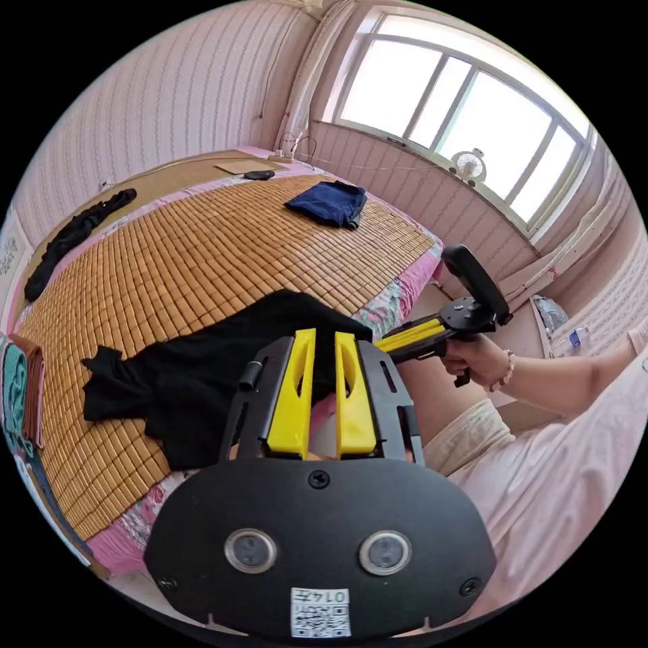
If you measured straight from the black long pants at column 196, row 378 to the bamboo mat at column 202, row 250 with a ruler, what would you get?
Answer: Around 43.5 cm.
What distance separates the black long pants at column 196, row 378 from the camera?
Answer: It's roughly 31.9 cm from the lens.
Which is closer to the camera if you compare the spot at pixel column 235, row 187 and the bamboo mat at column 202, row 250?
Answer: The bamboo mat at column 202, row 250, it seems.
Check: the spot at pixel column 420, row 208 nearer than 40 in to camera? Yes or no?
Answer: no
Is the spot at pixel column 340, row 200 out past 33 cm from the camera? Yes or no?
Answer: yes
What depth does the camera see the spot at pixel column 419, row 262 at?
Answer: That's 81.6 cm.
